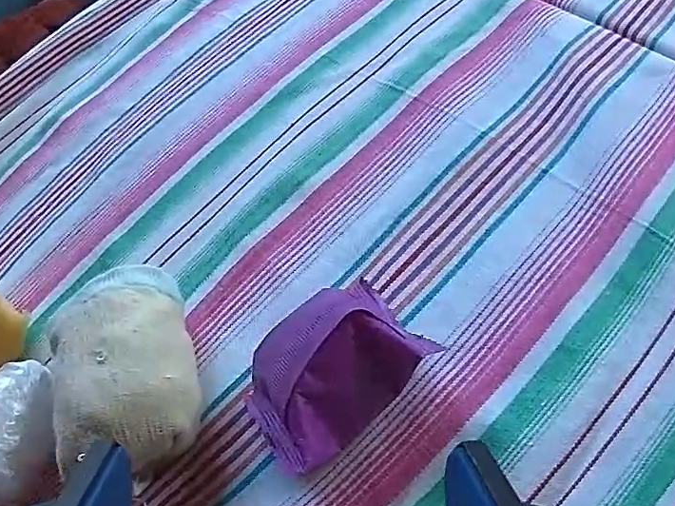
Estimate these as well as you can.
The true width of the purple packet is 54 mm.
